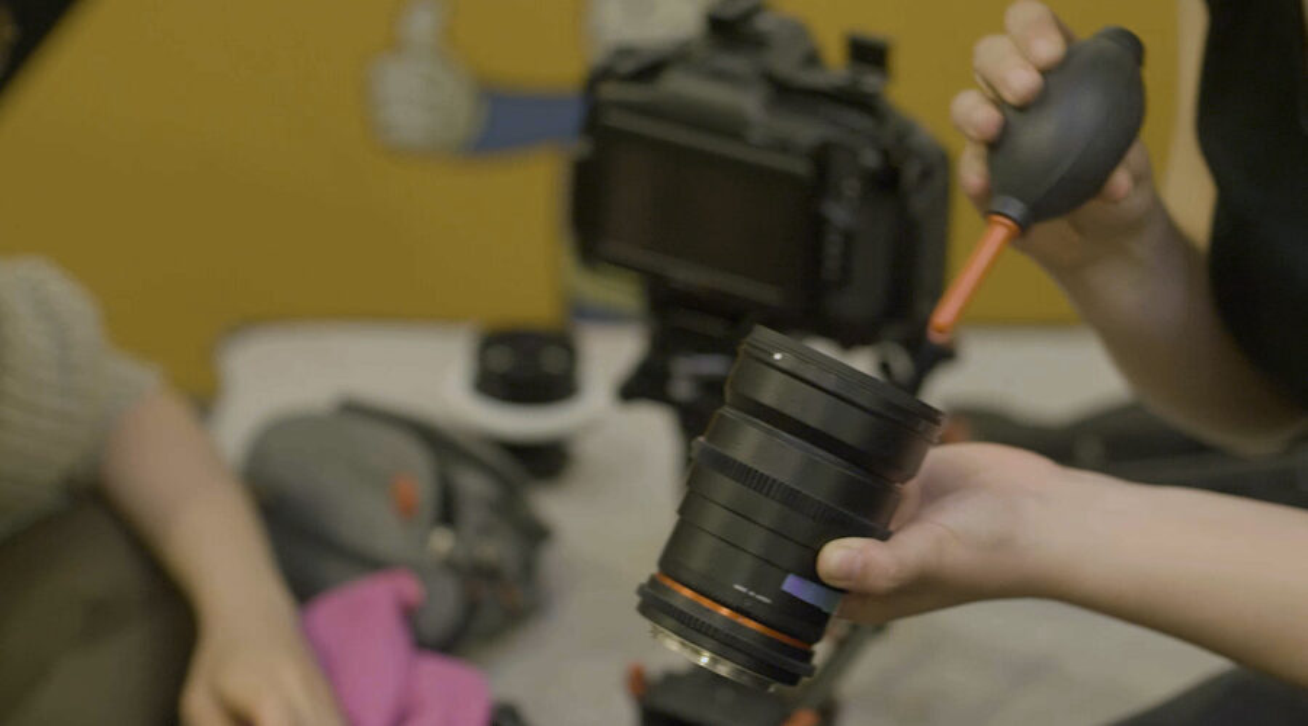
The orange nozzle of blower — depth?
~33.7in
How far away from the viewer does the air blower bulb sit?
~34.1in
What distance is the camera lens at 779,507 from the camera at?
~32.1in
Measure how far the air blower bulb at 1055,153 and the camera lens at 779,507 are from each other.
~7.6in
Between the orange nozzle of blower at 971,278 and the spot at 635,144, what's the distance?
~14.3in
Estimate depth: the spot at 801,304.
~46.0in
